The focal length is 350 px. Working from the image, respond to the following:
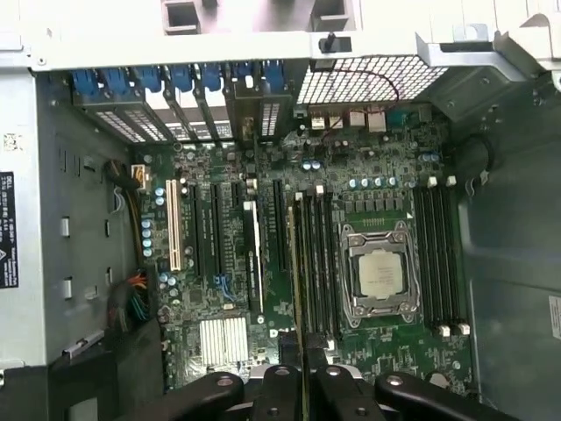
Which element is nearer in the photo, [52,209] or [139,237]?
[52,209]

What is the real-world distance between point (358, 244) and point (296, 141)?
0.121 metres

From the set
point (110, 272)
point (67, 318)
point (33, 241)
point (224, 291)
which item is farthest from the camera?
point (224, 291)

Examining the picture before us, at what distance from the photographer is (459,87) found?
275 mm

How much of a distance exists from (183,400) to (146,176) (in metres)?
0.258

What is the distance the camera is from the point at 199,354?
13.15 inches

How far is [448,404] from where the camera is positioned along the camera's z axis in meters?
0.095

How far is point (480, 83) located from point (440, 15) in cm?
19.1

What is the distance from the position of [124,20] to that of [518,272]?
0.453 m

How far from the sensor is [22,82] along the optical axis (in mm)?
193

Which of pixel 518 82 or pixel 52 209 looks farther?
pixel 518 82

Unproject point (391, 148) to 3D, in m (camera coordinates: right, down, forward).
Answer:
(0.115, -0.069, 0.360)

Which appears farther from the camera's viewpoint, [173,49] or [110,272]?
[110,272]

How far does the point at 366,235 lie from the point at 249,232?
133mm

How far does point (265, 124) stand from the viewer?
1.006 feet

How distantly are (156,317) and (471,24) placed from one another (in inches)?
13.41

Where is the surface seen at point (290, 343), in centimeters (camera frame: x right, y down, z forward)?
(0.4, 5.5, 14.9)

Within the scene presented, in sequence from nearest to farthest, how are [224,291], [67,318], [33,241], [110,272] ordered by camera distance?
[33,241] < [67,318] < [110,272] < [224,291]

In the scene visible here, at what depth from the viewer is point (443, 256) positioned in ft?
1.161

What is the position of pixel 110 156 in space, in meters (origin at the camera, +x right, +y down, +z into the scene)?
(-0.144, -0.049, 0.293)

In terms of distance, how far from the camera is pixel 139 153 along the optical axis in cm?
34.1

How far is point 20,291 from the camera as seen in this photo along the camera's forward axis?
0.189 metres

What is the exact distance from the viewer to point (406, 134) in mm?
362
